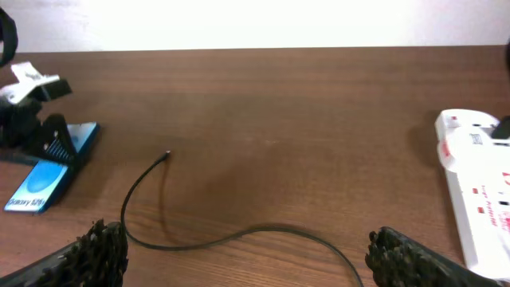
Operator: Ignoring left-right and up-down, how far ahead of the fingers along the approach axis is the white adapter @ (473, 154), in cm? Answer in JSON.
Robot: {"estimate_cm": 17.4}
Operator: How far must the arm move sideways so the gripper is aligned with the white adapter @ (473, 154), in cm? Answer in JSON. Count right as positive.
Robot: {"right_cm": 23.5}
